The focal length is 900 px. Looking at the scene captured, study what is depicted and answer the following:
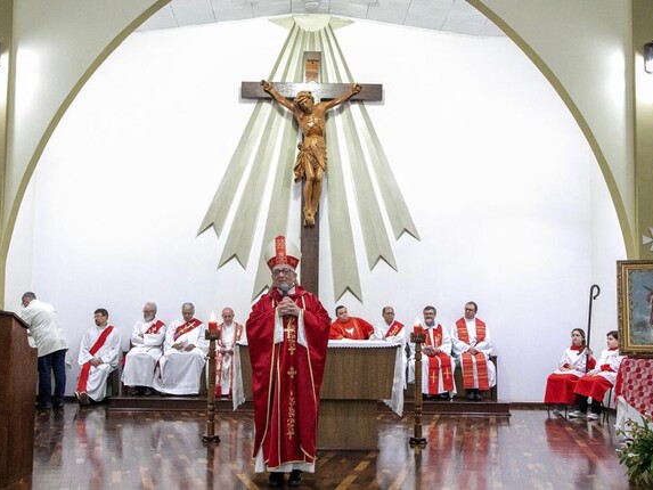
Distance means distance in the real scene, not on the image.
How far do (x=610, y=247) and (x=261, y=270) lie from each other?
419 centimetres

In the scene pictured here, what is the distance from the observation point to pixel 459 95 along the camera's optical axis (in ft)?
37.6

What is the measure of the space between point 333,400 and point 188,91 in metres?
5.82

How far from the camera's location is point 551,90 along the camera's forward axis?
1138 cm

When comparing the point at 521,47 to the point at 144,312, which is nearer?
the point at 521,47

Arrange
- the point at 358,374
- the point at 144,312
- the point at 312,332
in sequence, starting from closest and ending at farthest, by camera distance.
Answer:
1. the point at 312,332
2. the point at 358,374
3. the point at 144,312

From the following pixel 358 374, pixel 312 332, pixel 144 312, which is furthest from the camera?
pixel 144 312

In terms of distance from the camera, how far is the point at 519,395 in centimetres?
1101

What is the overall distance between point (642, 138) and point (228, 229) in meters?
5.71

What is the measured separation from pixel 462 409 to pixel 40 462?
17.1ft

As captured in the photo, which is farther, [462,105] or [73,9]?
[462,105]

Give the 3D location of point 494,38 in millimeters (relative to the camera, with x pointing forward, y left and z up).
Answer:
(11548, -2163, 2670)

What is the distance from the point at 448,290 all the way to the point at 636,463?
5.91 meters

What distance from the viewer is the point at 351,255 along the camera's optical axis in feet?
36.7

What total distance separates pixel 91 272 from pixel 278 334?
20.4 ft

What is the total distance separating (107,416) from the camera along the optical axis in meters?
9.31

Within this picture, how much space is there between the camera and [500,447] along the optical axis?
7.32m

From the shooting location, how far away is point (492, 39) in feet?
37.9

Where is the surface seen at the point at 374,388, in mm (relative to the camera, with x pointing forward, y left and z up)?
(6786, -363, -1083)

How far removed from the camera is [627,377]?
6154 mm

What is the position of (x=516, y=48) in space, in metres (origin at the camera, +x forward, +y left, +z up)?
(11.49, -2.45, 2.53)

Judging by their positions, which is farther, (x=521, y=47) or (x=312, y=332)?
(x=521, y=47)

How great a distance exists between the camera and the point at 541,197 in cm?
1129
